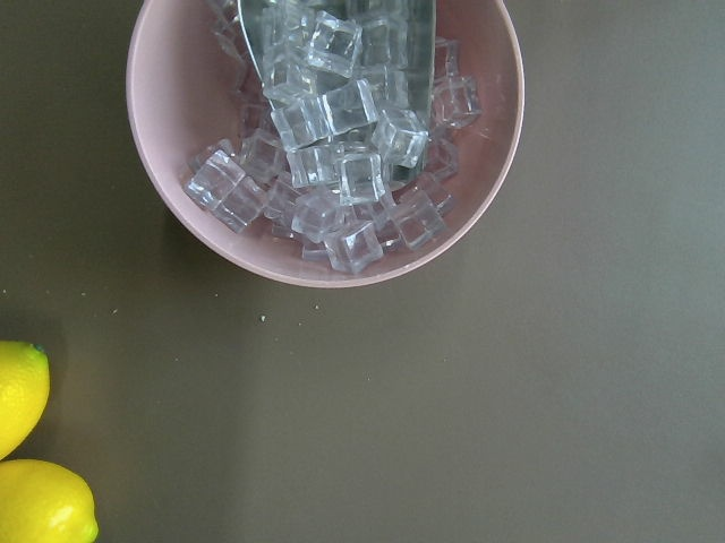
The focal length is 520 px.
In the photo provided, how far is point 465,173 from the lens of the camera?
0.309 m

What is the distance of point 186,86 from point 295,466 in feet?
0.828

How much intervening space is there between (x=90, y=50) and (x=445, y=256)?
276mm

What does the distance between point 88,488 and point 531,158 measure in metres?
0.366

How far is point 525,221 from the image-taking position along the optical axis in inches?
14.35

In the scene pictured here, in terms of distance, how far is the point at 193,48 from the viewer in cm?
29.3

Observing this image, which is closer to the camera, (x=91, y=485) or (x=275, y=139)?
(x=275, y=139)

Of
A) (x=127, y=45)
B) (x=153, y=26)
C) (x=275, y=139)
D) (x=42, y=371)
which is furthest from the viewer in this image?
(x=127, y=45)

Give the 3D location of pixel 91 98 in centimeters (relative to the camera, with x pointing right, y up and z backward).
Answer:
(-18.1, 11.4, -34.8)

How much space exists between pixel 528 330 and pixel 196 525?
0.866 ft

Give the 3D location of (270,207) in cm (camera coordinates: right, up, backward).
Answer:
(-5.4, 3.6, -30.2)

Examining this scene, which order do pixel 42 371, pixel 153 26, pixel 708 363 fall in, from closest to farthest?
pixel 153 26
pixel 42 371
pixel 708 363

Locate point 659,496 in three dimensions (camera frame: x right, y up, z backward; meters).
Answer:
(0.212, -0.162, -0.373)

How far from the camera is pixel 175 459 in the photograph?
35.4 centimetres

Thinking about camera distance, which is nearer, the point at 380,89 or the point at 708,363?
the point at 380,89

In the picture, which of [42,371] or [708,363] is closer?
[42,371]

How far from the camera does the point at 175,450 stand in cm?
35.4

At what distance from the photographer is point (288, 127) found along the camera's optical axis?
0.896 ft

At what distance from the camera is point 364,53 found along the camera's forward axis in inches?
10.64

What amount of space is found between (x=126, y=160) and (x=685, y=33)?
0.398 meters

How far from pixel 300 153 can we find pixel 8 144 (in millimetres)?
215

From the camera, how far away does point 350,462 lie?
0.360 metres

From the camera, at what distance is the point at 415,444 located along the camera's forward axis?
36.3 centimetres
